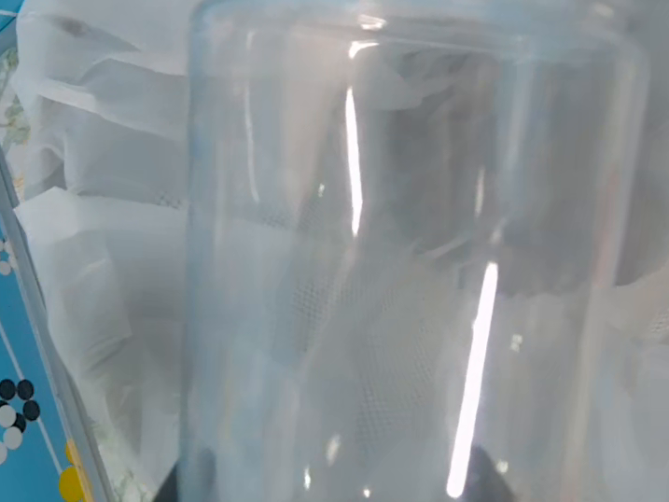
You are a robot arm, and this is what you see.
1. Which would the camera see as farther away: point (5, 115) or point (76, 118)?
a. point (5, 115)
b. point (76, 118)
a
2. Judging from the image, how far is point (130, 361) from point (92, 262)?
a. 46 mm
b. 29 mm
b
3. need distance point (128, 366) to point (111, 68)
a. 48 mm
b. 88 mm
b
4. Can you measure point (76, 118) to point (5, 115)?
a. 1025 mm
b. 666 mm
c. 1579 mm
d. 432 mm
d
